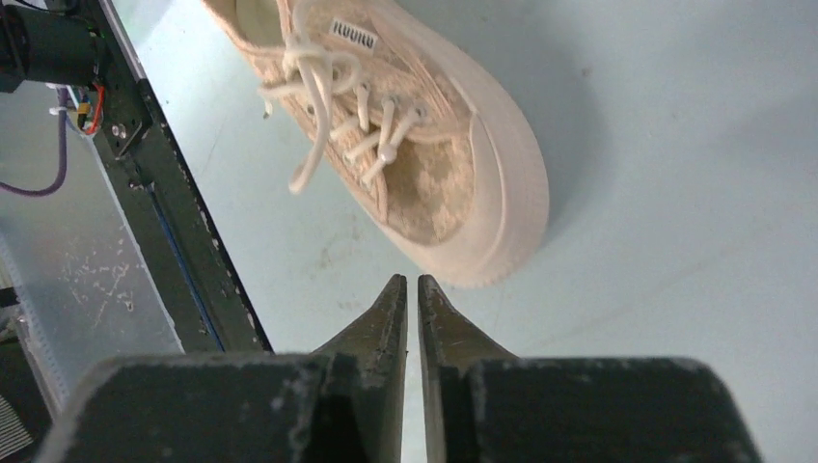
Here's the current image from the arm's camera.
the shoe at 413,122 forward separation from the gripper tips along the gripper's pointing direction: 89 millimetres
